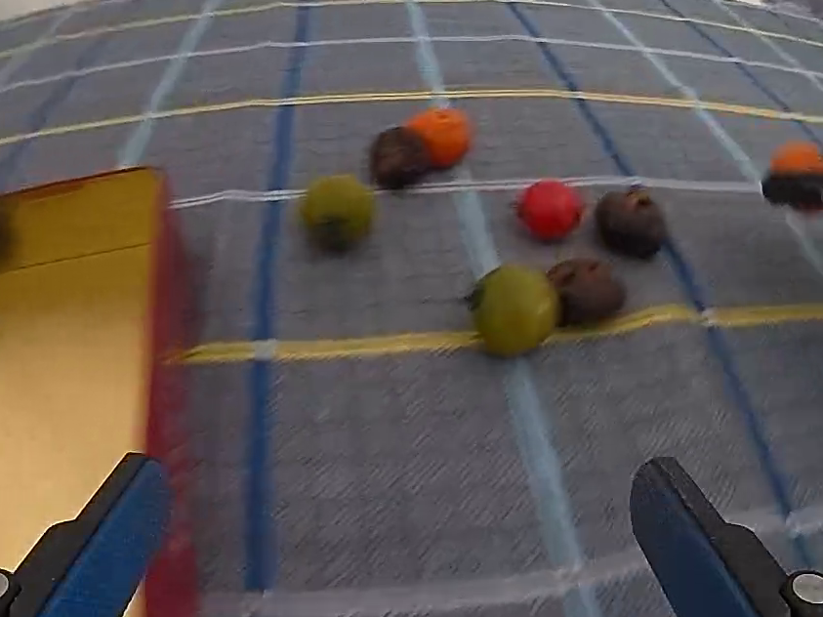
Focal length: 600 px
The width across the red fruit at 550,208 works out to three centimetres.
Edge to edge, the green fruit at 512,301 spans three centimetres.
Comparing the red fruit at 550,208 with the green fruit at 512,301, the object at greater depth is the red fruit.
